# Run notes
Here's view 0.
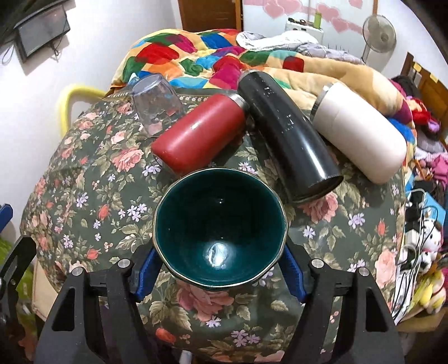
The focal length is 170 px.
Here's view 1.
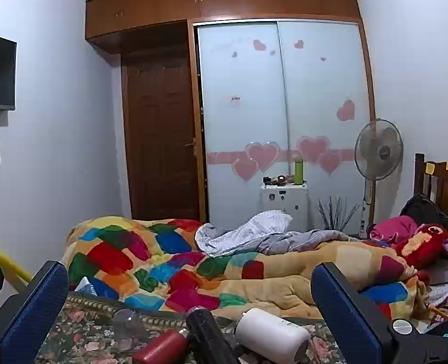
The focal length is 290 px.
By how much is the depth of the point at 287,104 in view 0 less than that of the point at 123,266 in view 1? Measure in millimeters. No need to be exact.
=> 794 mm
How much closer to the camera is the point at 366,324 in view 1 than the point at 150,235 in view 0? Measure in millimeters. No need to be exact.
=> 95 mm
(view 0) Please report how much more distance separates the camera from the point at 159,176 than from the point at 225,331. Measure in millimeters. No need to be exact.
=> 89 mm
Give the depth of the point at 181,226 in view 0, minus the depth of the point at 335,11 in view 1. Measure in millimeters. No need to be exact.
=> -2002 mm
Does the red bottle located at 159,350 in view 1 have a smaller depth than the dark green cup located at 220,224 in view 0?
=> No
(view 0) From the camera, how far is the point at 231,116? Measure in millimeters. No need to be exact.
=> 182 mm
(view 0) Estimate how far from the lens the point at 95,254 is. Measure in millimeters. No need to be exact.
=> 168 mm
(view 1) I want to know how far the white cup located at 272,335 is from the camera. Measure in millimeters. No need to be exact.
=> 467 mm
